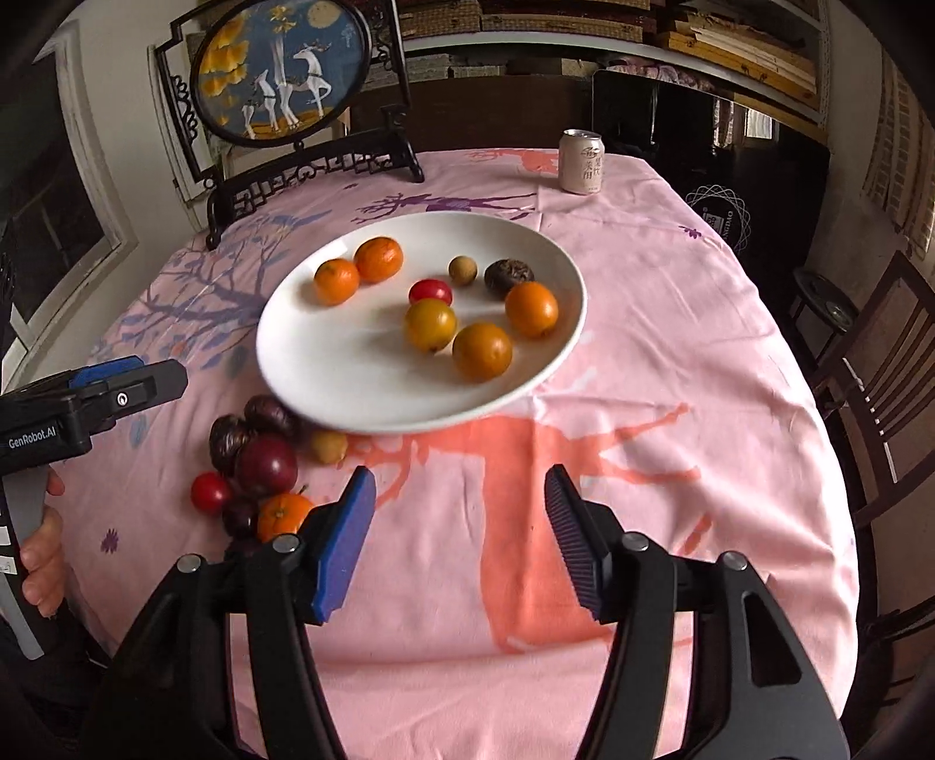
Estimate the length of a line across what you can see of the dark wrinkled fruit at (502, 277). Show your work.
Actual size ≈ 3.8 cm
Opposite edges: (486, 288), (526, 263)
Size in pixels = √((526 - 486)² + (288 - 263)²) = 47 px
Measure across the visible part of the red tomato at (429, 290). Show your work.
Actual size ≈ 3.3 cm
Opposite edges: (409, 290), (452, 292)
Size in pixels = √((452 - 409)² + (292 - 290)²) = 43 px
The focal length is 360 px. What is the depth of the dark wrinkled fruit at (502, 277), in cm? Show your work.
Distance = focal length × actual size / size in pixels = 360 × 3.8 / 47 = 29.1 cm
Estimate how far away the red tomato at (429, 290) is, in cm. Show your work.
Distance = focal length × actual size / size in pixels = 360 × 3.3 / 43 = 27.6 cm
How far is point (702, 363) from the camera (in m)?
0.224
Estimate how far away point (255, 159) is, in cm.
108.8
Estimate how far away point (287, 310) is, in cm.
27.8
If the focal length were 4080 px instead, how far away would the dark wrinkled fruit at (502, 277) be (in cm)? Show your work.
Distance = focal length × actual size / size in pixels = 4080 × 3.8 / 47 = 329.9 cm
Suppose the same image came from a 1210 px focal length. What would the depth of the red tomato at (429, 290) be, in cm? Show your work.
Distance = focal length × actual size / size in pixels = 1210 × 3.3 / 43 = 92.9 cm
